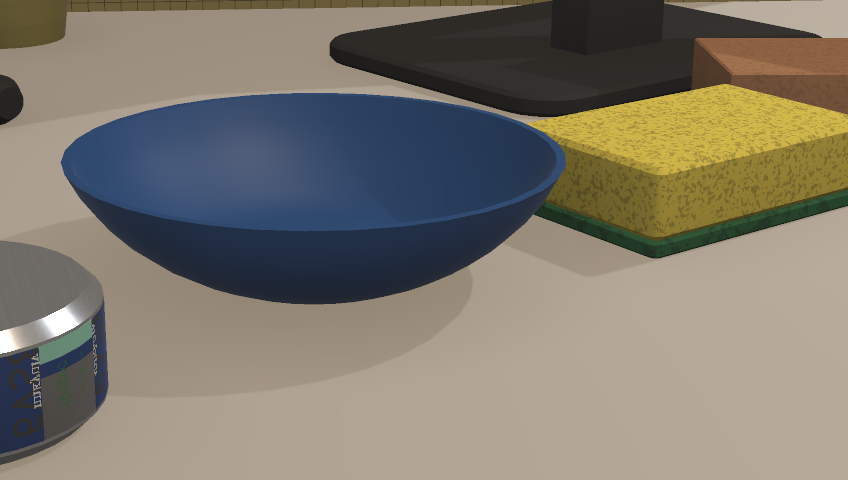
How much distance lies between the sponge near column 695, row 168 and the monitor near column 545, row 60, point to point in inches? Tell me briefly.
Around 10.0 inches.

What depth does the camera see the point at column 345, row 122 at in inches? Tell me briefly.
I'd estimate 24.4 inches.

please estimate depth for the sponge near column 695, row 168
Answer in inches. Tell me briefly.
I'd say 22.4 inches.

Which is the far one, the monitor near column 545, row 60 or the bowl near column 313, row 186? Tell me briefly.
Farther: the monitor

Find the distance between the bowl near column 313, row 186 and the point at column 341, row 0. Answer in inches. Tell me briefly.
26.5 inches

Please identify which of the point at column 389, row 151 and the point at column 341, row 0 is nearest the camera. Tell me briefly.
The point at column 389, row 151 is nearer the lens.

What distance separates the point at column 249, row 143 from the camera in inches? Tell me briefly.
It's 24.1 inches away.

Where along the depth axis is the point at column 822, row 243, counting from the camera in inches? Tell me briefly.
Estimated at 23.1 inches.

